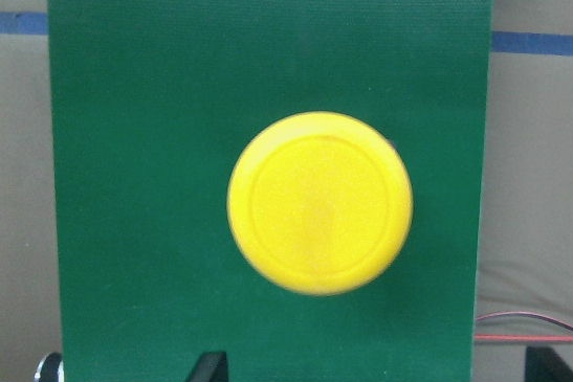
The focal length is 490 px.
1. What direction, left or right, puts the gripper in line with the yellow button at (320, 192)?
left
